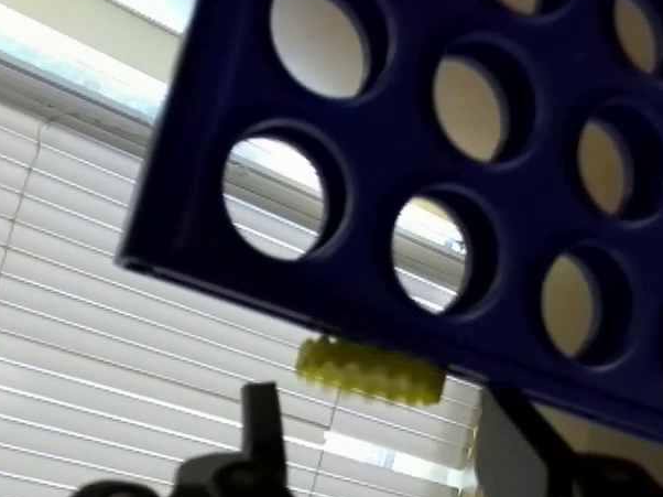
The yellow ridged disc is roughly 1.1 cm across.
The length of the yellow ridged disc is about 2.9 cm.
